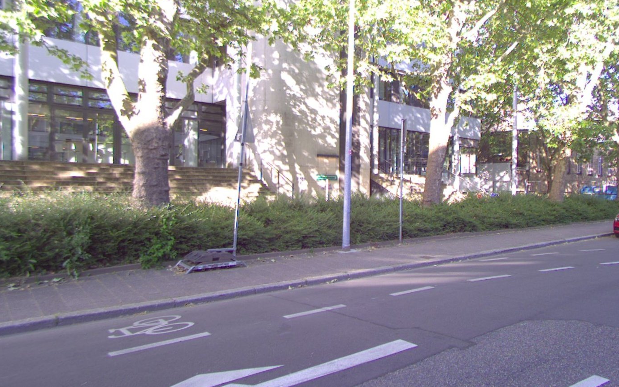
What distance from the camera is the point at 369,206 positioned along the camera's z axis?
12.7 meters

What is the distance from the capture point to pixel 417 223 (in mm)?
12385

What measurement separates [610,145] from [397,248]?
48.7 meters

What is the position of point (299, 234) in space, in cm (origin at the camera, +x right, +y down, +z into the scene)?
(-21, 87, 1002)

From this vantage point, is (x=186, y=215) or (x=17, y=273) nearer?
(x=17, y=273)

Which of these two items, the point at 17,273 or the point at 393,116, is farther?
the point at 393,116

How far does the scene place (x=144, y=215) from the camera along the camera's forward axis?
26.6 feet

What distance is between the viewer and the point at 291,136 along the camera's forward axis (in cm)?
1939

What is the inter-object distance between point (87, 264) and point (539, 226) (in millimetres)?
15221

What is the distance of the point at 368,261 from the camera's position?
9.23 meters

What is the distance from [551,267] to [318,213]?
18.8ft

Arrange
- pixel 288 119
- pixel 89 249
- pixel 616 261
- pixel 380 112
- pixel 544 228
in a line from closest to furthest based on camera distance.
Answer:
pixel 89 249
pixel 616 261
pixel 544 228
pixel 288 119
pixel 380 112

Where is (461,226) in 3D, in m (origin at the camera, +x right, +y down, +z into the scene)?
(4.84, 1.00, 13.90)

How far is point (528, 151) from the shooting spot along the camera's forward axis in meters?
46.5

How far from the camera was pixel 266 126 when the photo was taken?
19.2 m

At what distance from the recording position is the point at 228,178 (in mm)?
17468

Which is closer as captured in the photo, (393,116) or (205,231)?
(205,231)

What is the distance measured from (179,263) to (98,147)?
1701cm

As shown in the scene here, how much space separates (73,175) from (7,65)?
6.63 m

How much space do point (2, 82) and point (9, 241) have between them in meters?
13.8

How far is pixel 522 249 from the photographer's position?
457 inches

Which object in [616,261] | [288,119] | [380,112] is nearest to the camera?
[616,261]

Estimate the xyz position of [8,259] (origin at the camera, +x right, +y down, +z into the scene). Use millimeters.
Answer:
(-4489, 952, 6979)
